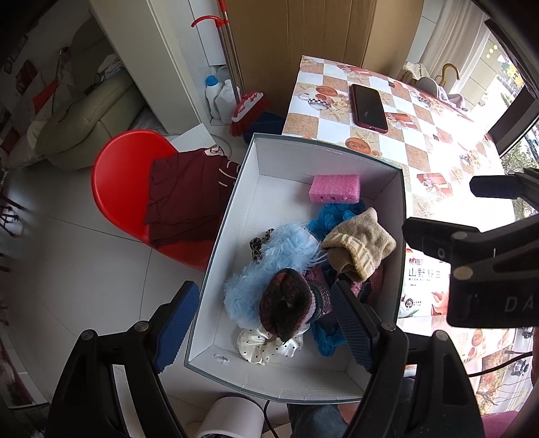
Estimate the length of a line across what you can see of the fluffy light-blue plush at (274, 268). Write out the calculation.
Real size ≈ 12.5 cm
Edge pixels: (229, 317), (309, 232)
Size in the image = √((309 − 229)² + (317 − 232)²) = 117 px
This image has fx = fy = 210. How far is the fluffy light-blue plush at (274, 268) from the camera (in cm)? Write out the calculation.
Distance = focal length × real size ÷ size in the image = 210 × 12.5 ÷ 117 = 22.4 cm
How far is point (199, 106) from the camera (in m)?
0.92
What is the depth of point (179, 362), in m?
0.74
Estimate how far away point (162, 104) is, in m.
0.84
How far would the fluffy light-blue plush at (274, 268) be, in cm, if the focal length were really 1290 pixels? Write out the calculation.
Distance = focal length × real size ÷ size in the image = 1290 × 12.5 ÷ 117 = 137.8 cm
